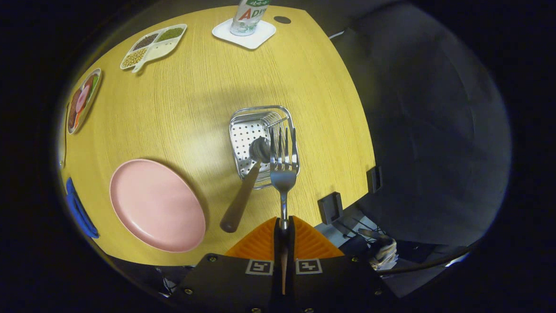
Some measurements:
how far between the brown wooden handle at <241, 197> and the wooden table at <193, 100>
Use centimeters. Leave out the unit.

22.6

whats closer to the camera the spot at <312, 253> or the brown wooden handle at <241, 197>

spot at <312, 253>

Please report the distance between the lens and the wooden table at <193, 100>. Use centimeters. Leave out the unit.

23.6

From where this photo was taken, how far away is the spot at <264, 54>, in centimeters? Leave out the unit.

27.8

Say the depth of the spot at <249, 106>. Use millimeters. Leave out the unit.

271

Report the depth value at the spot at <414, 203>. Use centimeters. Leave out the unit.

58.3

